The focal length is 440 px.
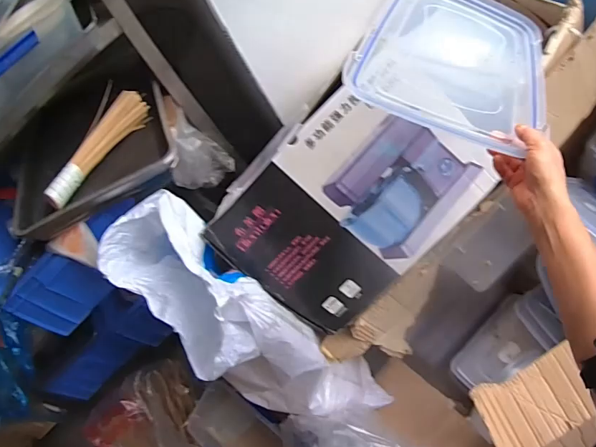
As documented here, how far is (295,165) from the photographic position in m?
0.724

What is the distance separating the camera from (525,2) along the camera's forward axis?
78.5cm

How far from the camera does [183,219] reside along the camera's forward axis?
759 mm

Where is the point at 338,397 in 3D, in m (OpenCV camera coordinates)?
(0.075, 0.414, 0.987)

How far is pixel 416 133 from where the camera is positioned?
0.685 metres

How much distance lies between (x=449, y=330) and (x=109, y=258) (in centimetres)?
84.8

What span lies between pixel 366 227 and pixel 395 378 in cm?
56.6

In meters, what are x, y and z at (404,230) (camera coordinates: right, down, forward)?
(0.186, 0.013, 0.758)

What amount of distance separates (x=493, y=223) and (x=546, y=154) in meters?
0.458

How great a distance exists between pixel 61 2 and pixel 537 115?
88.2 centimetres

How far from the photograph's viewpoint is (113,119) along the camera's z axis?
2.916 feet

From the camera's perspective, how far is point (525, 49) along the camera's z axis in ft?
1.934

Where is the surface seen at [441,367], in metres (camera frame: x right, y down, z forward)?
(0.370, 0.409, 1.129)

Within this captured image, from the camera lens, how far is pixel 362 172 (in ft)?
2.366

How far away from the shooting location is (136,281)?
0.795 meters

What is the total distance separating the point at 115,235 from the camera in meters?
0.810
